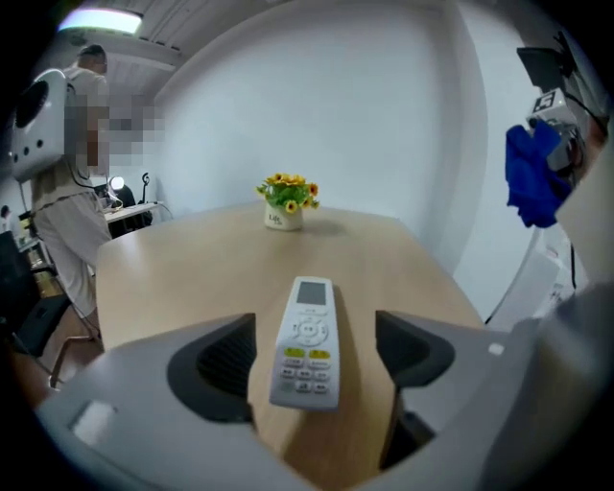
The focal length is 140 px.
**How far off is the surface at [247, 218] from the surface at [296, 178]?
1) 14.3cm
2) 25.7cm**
2) 25.7cm

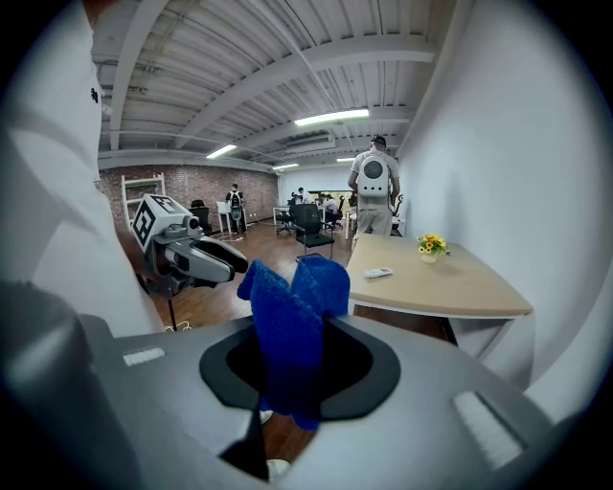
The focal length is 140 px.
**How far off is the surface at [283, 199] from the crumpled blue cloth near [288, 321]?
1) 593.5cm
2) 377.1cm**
1) 593.5cm

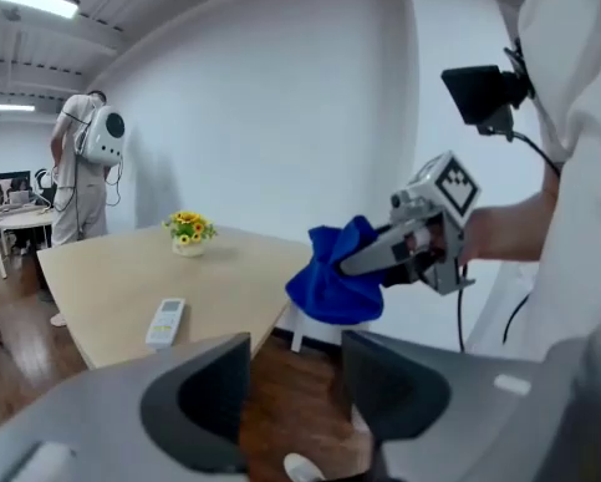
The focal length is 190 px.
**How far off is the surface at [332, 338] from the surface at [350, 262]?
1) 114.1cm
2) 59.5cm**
1) 114.1cm

